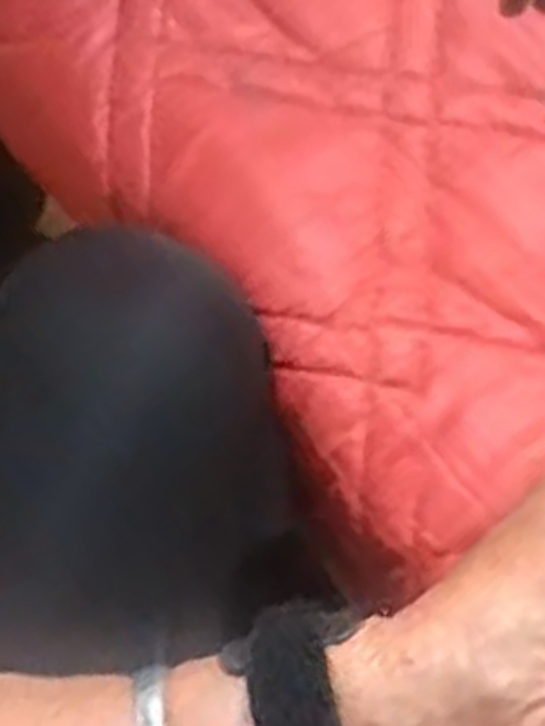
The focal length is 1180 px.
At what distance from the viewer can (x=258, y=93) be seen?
444mm

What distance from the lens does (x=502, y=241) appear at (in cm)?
42.4

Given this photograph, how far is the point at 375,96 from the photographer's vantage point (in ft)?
1.468

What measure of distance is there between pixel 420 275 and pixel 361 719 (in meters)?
0.176

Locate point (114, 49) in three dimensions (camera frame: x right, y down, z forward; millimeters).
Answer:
(-62, -122, 457)

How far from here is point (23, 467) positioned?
15.01 inches

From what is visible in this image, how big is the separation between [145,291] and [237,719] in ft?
0.444

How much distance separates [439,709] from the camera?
11.50 inches

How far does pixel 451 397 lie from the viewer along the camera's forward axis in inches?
15.69

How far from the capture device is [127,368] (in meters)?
0.378

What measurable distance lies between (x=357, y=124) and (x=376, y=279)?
0.066 meters

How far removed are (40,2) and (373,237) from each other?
164 mm

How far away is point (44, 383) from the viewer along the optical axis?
1.211 ft

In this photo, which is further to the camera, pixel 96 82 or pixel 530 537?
pixel 96 82

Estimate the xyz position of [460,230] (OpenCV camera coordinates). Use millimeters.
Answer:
(68, -48, 427)

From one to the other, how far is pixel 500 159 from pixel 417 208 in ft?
0.129

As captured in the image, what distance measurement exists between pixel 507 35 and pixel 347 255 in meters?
0.115

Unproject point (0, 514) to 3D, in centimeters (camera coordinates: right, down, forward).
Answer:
(-8.9, 4.9, 38.7)

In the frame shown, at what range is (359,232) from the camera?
1.391 ft
